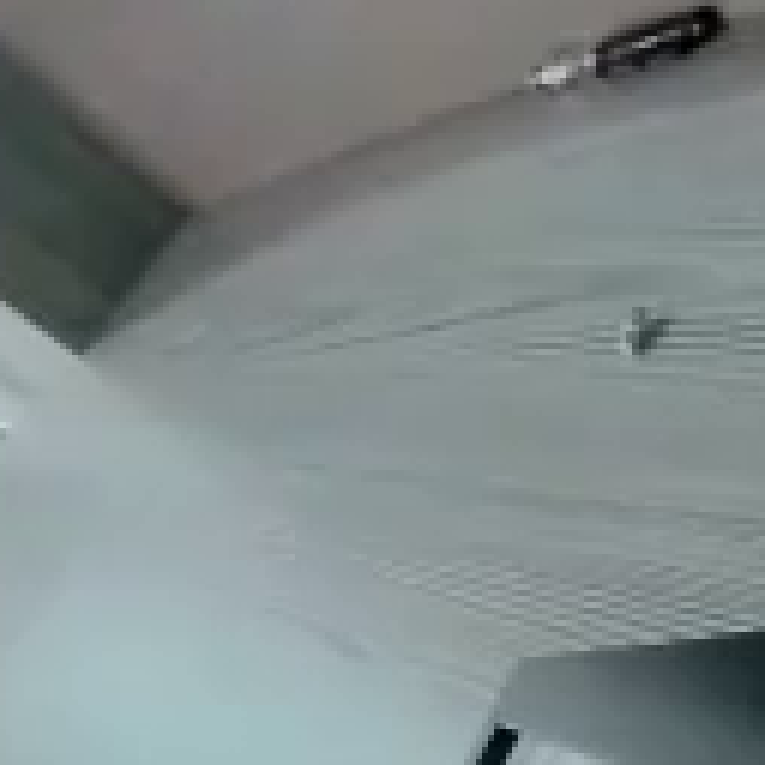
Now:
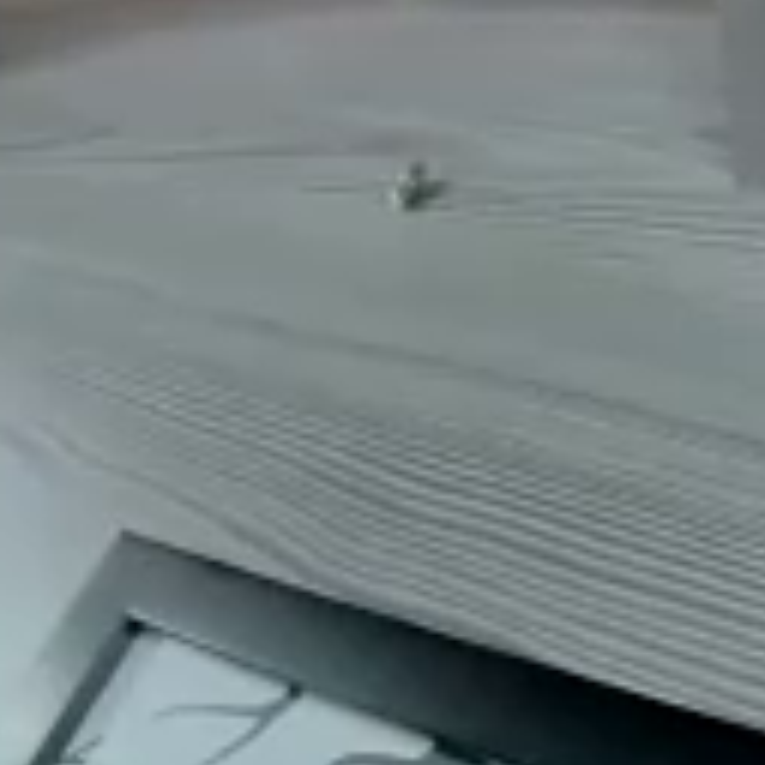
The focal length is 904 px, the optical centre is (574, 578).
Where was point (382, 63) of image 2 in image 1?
[579, 194]
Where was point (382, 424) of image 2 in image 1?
[663, 592]
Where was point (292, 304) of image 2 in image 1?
[554, 474]
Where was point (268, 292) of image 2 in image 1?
[529, 464]
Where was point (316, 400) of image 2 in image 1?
[597, 574]
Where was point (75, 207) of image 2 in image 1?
[335, 397]
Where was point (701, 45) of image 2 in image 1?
out of view
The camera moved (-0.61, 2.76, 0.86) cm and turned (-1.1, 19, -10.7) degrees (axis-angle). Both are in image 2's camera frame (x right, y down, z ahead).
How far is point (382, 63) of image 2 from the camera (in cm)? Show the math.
In image 1: (579, 194)
Lens distortion: too large to triangulate
Depth by eye ≈ 27.6 cm
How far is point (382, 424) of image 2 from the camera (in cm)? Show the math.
In image 1: (663, 592)
Lens distortion: small
With the camera's turn undone = (663, 592) rotated by (1.1, -19, 10.7) degrees = (358, 563)
Parallax in y = 563 - 424 = 139 px
Pixels from centre = 563 - 578 = -15 px
Depth = (focal length · move down - pixels from centre · move ahead) / parallax = (904 · 2.76 - (-15) · 0.86) / 139 = (2495.04 - (-12.9)) / 139 = 2507.94 / 139 = 18.0 cm
